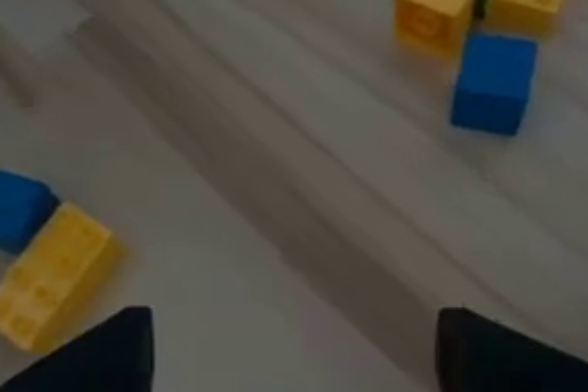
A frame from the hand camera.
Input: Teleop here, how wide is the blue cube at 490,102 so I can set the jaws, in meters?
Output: About 0.029 m.
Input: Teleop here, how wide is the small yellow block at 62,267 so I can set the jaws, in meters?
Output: About 0.036 m.
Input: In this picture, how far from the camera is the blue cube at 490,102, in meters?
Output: About 0.283 m.
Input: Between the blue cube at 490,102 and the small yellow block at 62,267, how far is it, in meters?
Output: About 0.198 m.
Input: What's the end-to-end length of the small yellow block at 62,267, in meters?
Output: About 0.061 m.
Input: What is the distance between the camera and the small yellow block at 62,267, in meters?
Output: About 0.295 m.
